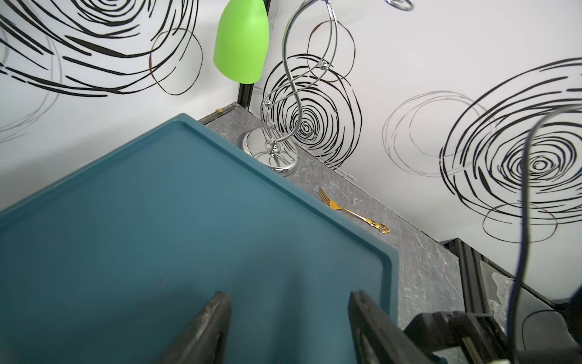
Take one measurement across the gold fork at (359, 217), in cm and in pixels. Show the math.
Real span ≈ 18.5 cm
Edges: (319, 194), (386, 233)
Span in pixels = √((386 - 319)² + (233 - 194)²) = 78 px
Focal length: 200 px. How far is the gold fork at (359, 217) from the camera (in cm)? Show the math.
Distance from the camera = focal length · real span / span in pixels = 200 · 18.5 / 78 = 47.4 cm
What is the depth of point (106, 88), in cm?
32.1
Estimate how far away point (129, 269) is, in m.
0.103
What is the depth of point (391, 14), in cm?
39.5
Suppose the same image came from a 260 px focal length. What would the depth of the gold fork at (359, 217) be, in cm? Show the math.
Distance from the camera = focal length · real span / span in pixels = 260 · 18.5 / 78 = 61.7 cm
